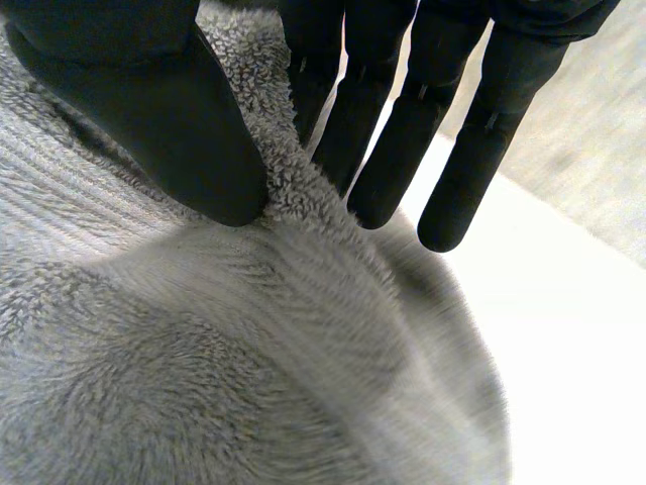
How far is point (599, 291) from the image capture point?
1.582 ft

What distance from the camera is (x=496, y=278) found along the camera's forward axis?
0.376 m

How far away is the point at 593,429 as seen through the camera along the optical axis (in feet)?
0.850

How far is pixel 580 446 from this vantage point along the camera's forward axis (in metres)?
0.241

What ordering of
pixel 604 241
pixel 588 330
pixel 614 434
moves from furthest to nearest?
pixel 604 241, pixel 588 330, pixel 614 434

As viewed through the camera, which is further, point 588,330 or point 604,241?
point 604,241

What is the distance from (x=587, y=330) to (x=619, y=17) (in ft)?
1.381

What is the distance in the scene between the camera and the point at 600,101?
0.543 m

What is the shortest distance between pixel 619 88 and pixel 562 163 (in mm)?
114

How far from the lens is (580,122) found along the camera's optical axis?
0.560 metres

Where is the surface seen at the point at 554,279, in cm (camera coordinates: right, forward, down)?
(26.5, 44.5, 4.5)

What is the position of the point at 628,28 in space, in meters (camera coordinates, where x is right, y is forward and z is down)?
(0.399, 0.510, -0.272)

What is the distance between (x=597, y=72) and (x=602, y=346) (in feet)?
1.272

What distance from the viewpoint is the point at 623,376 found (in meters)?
0.336

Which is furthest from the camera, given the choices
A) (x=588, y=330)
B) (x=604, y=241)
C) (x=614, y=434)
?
(x=604, y=241)

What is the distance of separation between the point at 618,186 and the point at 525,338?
38.4 cm

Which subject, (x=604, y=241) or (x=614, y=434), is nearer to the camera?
(x=614, y=434)

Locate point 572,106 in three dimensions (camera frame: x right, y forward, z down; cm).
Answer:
(36.1, 56.1, -18.9)

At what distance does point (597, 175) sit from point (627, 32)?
184 millimetres

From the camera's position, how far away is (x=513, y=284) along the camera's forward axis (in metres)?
0.384

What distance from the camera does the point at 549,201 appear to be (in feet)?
1.986

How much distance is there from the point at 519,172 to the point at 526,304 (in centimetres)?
33.0
